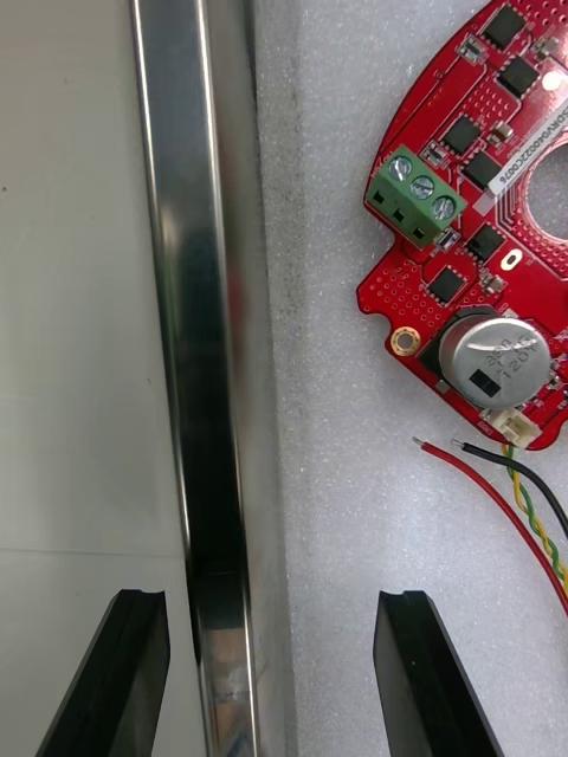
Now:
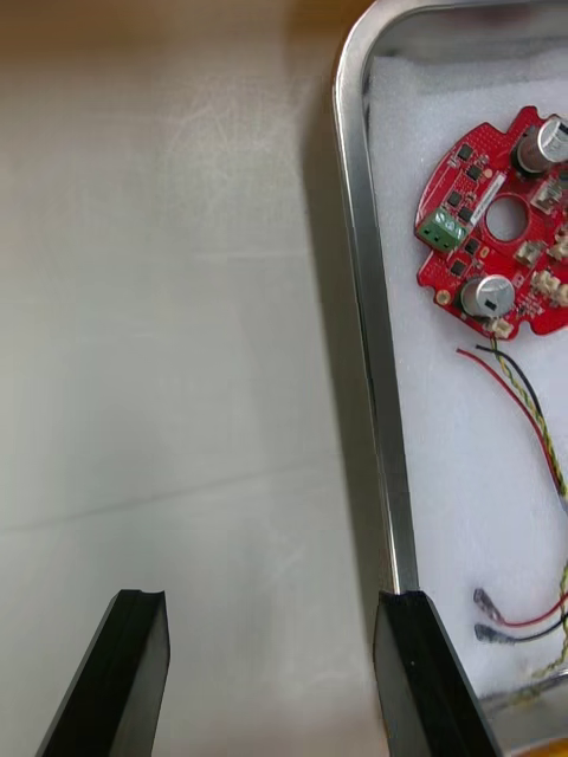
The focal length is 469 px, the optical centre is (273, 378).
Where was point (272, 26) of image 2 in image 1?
out of view
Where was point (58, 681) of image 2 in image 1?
out of view
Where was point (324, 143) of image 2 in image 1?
out of view
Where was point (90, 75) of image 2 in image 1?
out of view
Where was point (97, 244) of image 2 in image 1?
out of view
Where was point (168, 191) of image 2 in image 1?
out of view
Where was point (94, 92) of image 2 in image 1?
out of view
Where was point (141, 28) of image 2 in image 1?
out of view
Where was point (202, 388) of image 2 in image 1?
out of view
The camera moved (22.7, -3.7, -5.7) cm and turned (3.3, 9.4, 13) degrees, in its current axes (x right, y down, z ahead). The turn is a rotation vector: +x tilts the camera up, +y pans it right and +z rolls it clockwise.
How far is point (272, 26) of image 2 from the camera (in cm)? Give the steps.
In image 1: out of view, so can't triangulate
Depth: about 17.5 cm
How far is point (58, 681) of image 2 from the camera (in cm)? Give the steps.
In image 1: out of view, so can't triangulate
Depth: about 20.6 cm
